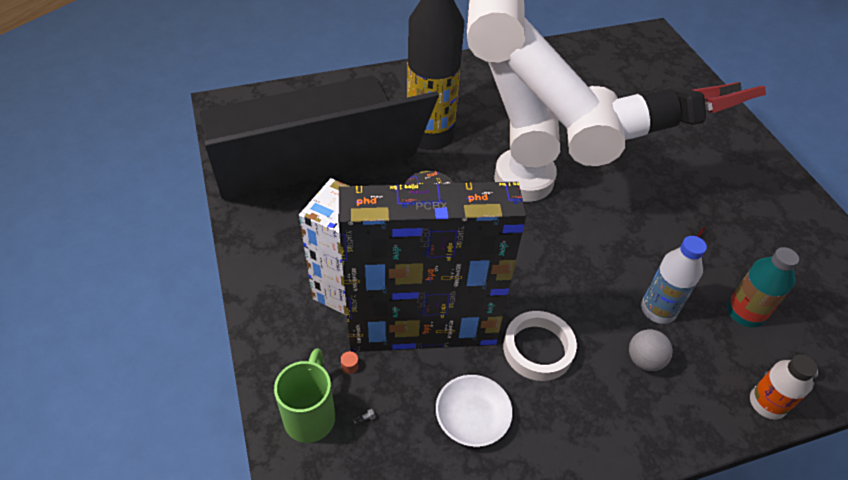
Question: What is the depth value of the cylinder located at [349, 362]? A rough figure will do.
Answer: The depth is 91 cm.

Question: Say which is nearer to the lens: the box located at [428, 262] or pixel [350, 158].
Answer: Should be the box located at [428, 262].

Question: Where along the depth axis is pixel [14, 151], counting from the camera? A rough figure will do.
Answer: I'd estimate 208 cm.

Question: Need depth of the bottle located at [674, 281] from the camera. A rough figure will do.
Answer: The depth is 91 cm.

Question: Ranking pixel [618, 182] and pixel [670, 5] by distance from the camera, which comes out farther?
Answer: I think pixel [670, 5].

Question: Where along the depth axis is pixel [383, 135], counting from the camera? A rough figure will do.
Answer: 106 cm, roughly.

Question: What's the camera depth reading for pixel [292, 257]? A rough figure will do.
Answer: That's 104 cm.

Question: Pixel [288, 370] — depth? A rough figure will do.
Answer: Roughly 82 cm.

